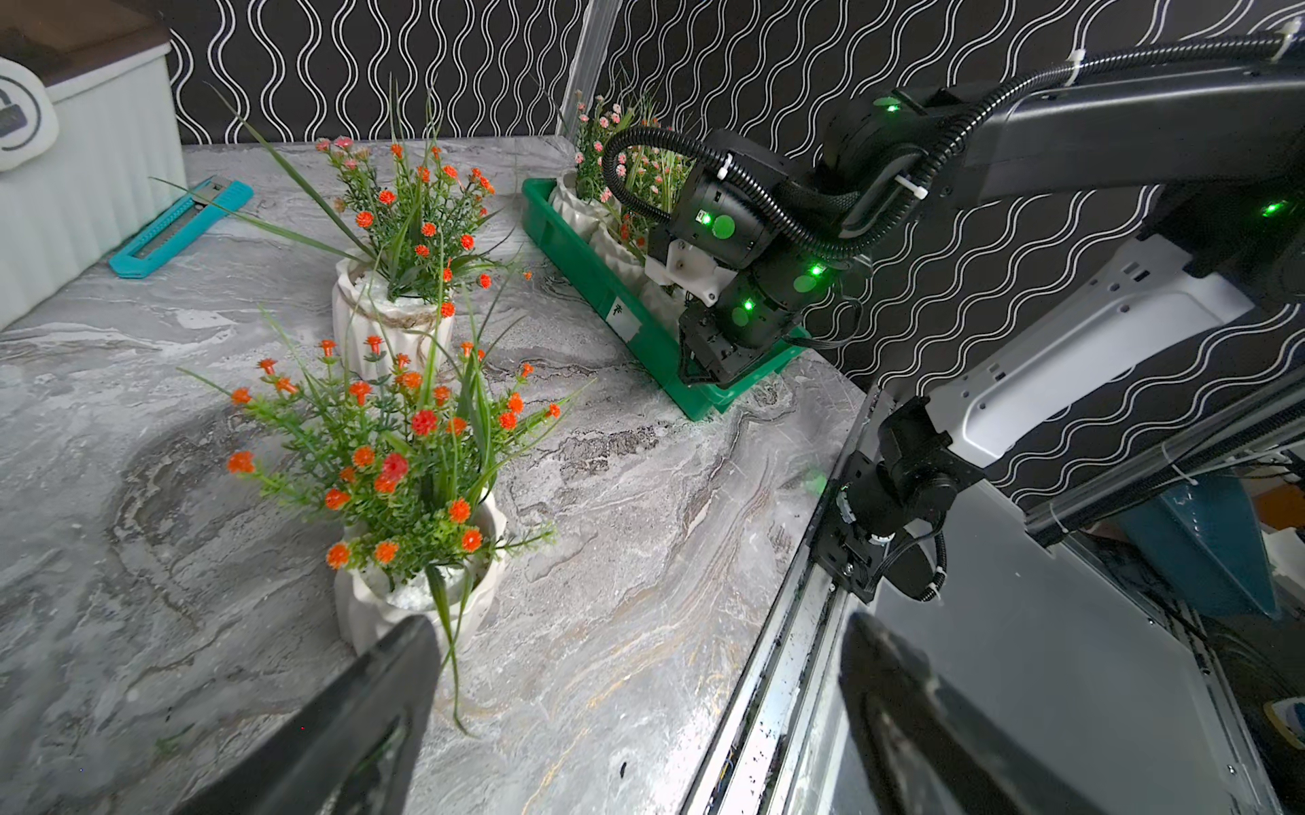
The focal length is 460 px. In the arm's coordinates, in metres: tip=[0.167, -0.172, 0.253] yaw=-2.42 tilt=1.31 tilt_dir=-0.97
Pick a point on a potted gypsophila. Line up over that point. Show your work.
Potted gypsophila: pixel (396, 417)
Spot straight below the gripper: (465, 803)
Gap right in the picture ≈ -0.084 m
Gap up in the picture ≈ 0.109 m
Picture right, in the arm's axes = (cos(yaw), sin(yaw)) = (cos(-2.42), sin(-2.42)) = (-0.751, -0.661)
Picture up, in the arm's axes = (-sin(yaw), cos(yaw)) = (0.661, -0.751)
Move = gap right × picture right + gap up × picture up = -0.084 × (-0.751, -0.661) + 0.109 × (0.661, -0.751) = (0.135, -0.026) m
New position = tip + move = (0.167, -0.172) + (0.135, -0.026) = (0.302, -0.198) m
Length of the move = √(0.135² + (-0.026)²) = 0.137 m
Lined up to begin with (within 0.02 m)? 0.137 ≥ 0.02, so no
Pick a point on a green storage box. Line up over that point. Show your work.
Green storage box: pixel (650, 343)
Spot straight below the gripper: (465, 803)
Gap right in the picture ≈ 0.099 m
Gap up in the picture ≈ 0.382 m
Picture right, in the arm's axes = (cos(yaw), sin(yaw)) = (cos(-2.42), sin(-2.42)) = (-0.751, -0.661)
Picture up, in the arm's axes = (-sin(yaw), cos(yaw)) = (0.661, -0.751)
Move = gap right × picture right + gap up × picture up = 0.099 × (-0.751, -0.661) + 0.382 × (0.661, -0.751) = (0.178, -0.352) m
New position = tip + move = (0.167, -0.172) + (0.178, -0.352) = (0.345, -0.524) m
Length of the move = √(0.178² + (-0.352)²) = 0.394 m
Lined up to begin with (within 0.02 m)? 0.394 ≥ 0.02, so no
